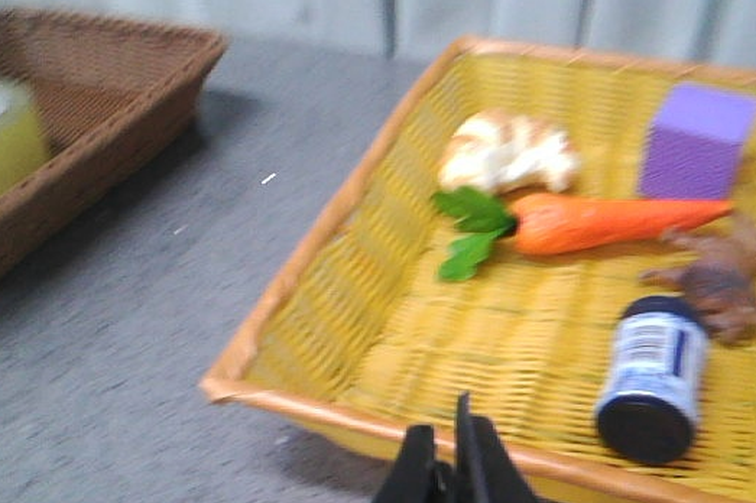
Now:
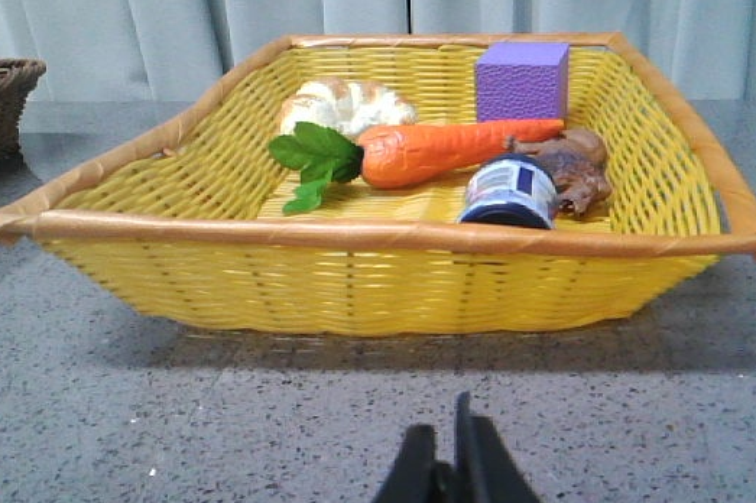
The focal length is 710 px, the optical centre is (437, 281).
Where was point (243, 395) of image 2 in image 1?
out of view
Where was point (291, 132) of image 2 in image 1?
[451, 186]
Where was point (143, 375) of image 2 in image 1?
[314, 495]
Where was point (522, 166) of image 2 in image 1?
[678, 327]
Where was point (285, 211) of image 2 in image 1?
[439, 276]
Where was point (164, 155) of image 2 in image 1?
[339, 234]
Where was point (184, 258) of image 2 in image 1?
[362, 440]
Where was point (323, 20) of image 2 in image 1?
out of view
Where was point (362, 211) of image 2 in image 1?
[508, 284]
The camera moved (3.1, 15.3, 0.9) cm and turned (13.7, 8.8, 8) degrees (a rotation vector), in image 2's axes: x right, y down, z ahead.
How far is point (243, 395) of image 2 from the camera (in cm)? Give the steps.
In image 1: out of view, so can't triangulate
Depth by eye ≈ 27.8 cm
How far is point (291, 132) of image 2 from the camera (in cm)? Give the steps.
In image 1: (451, 186)
Lens distortion: small
Without the rotation = (451, 186) rotated by (-13.7, -8.8, -8) degrees = (340, 363)
Disparity in y = 363 - 132 = 231 px
Pixels from centre = 363 - 281 = 82 px
Depth = (focal length · move down - pixels from centre · move ahead) / disparity = (710 · 15.3 - 82 · 0.9) / 231 = (10863 - 73.8) / 231 = 10789.2 / 231 = 46.7 cm
